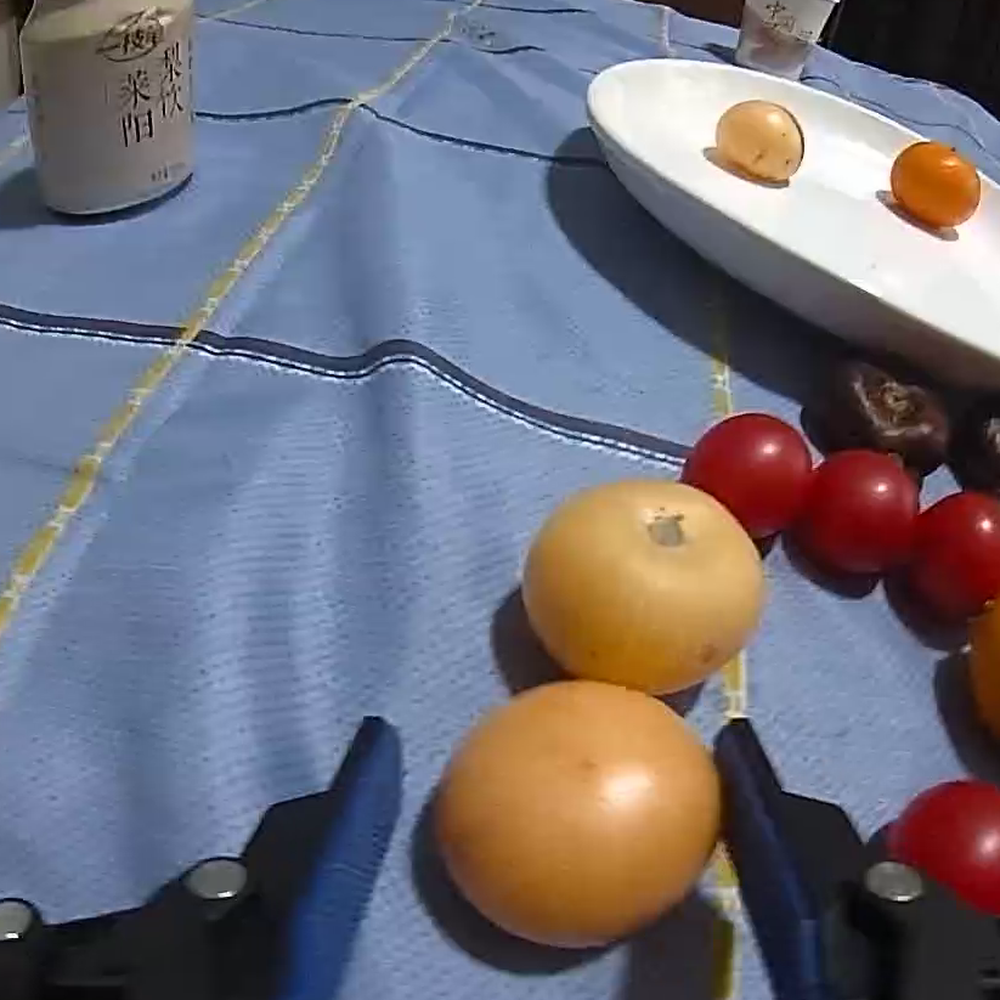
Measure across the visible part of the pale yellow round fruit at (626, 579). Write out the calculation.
Actual span ≈ 4.3 cm
Edge pixels: (526, 558), (761, 609)
Span in the image = sqrt((761 - 526)^2 + (609 - 558)^2) = 240 px
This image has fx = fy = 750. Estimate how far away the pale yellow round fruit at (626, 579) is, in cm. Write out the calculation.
Distance from the camera = focal length * actual span / span in the image = 750 * 4.3 / 240 = 13.4 cm
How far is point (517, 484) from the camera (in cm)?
16.9
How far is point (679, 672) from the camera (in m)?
0.13
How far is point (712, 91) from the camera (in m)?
0.32
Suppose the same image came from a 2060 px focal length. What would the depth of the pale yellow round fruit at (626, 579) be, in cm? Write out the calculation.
Distance from the camera = focal length * actual span / span in the image = 2060 * 4.3 / 240 = 36.9 cm
